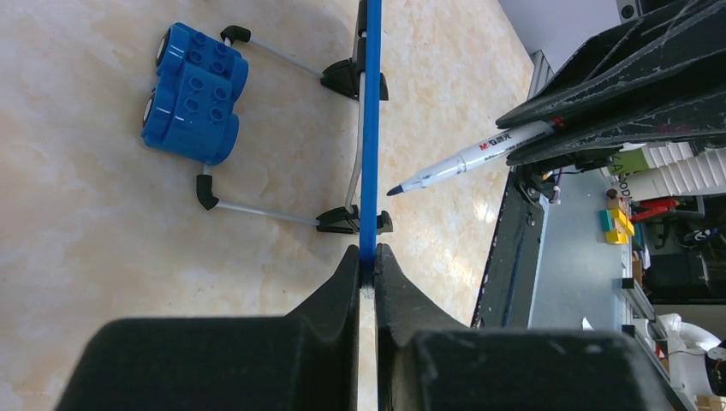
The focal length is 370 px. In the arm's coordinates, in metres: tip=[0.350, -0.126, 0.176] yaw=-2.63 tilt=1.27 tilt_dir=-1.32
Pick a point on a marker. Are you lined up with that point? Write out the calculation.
Marker: at (490, 149)
Going straight down, the gripper lands at: (228, 283)
Gap right in the image ≈ 0.039 m
Gap up in the image ≈ 0.046 m
Image right, in the arm's axes = (cos(yaw), sin(yaw)) = (cos(-2.63), sin(-2.63)) = (-0.872, -0.490)
Image up, in the arm's axes = (-sin(yaw), cos(yaw)) = (0.490, -0.872)
Move = gap right * image right + gap up * image up = 0.039 * (-0.872, -0.490) + 0.046 * (0.490, -0.872) = (-0.011, -0.059) m
New position = tip + move = (0.350, -0.126) + (-0.011, -0.059) = (0.339, -0.185) m
Distance to move = sqrt((-0.011)^2 + (-0.059)^2) = 0.060 m
Lined up (within 0.02 m)? 0.060 >= 0.02, so no
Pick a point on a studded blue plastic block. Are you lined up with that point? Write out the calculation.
Studded blue plastic block: at (190, 119)
Going straight down, the gripper lands at: (228, 283)
Gap right in the image ≈ -0.052 m
Gap up in the image ≈ 0.095 m
Image right, in the arm's axes = (cos(yaw), sin(yaw)) = (cos(-2.63), sin(-2.63)) = (-0.872, -0.490)
Image up, in the arm's axes = (-sin(yaw), cos(yaw)) = (0.490, -0.872)
Move = gap right * image right + gap up * image up = -0.052 * (-0.872, -0.490) + 0.095 * (0.490, -0.872) = (0.092, -0.057) m
New position = tip + move = (0.350, -0.126) + (0.092, -0.057) = (0.442, -0.183) m
Distance to move = sqrt(0.092^2 + (-0.057)^2) = 0.108 m
Lined up (within 0.02 m)? 0.108 >= 0.02, so no
